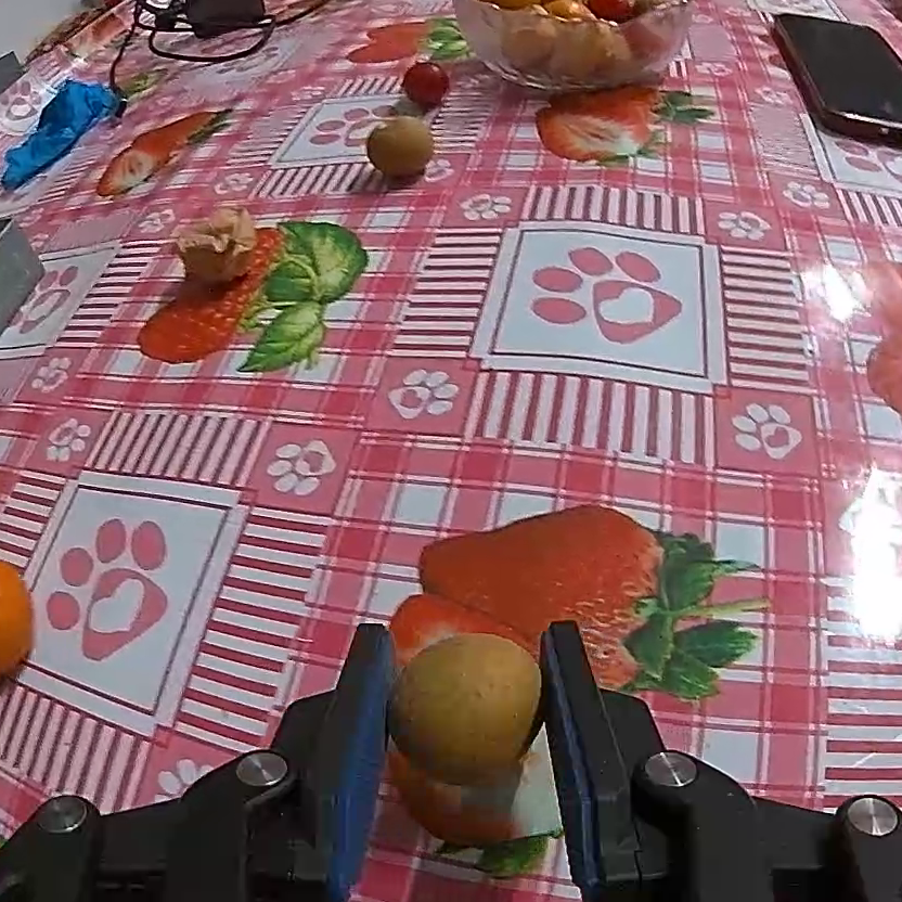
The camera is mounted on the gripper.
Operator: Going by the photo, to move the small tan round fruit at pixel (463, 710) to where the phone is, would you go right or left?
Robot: right
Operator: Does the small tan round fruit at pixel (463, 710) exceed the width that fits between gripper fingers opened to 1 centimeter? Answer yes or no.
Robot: yes
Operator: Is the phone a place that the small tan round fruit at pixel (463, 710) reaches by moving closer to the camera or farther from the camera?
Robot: farther
